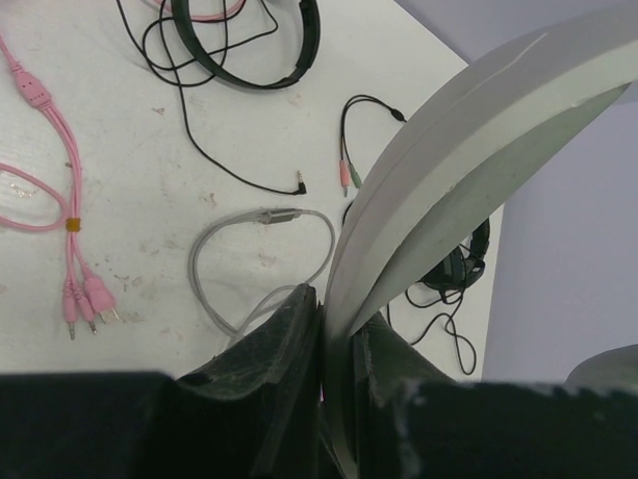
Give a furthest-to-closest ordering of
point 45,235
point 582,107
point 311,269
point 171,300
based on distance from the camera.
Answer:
1. point 311,269
2. point 171,300
3. point 45,235
4. point 582,107

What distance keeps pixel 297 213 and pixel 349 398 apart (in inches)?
17.01

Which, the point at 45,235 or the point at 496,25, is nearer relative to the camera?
the point at 45,235

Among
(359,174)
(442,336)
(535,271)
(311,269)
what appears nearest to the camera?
(311,269)

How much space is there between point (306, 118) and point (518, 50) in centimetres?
46.5

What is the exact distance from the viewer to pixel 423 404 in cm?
3.2

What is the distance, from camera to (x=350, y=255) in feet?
0.336

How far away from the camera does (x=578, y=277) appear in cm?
76.9

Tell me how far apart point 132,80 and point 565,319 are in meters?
0.759

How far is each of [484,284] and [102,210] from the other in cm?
64.8

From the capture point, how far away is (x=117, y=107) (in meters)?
0.410

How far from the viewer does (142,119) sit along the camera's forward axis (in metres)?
0.424

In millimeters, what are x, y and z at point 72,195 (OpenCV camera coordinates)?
(-205, -37, 389)

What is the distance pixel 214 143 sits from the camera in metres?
0.469

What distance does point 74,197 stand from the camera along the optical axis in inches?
15.33

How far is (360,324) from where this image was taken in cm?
10.3

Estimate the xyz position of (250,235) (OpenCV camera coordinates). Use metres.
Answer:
(-0.074, -0.004, 0.498)

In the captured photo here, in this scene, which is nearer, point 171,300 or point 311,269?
point 171,300

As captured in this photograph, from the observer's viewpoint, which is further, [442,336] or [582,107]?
[442,336]

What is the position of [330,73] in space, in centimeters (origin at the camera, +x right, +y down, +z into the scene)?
(1.5, -20.7, 56.3)

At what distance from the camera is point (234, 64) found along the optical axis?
480 millimetres

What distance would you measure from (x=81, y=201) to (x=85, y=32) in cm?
14.2

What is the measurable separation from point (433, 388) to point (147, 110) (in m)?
0.446
